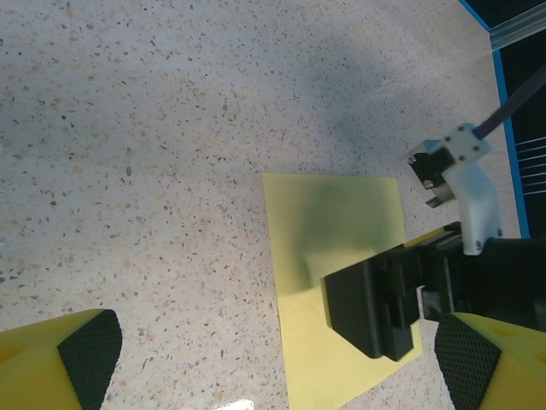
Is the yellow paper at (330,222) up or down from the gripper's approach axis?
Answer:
down
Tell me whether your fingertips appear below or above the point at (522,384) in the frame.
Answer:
above
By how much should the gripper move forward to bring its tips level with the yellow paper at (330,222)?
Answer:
approximately 18.6 centimeters
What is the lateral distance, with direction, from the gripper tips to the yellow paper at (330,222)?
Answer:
4.6 centimeters to the right
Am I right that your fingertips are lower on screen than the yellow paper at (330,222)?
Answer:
yes
